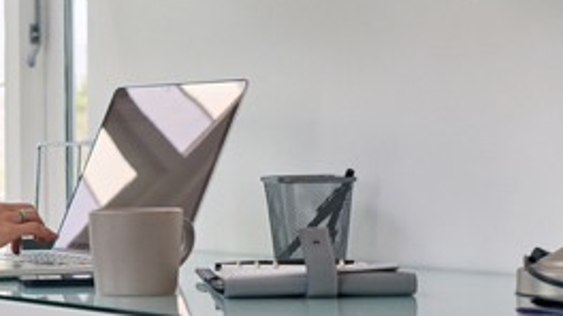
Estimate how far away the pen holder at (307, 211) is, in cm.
222.9
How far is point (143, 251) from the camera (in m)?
1.853
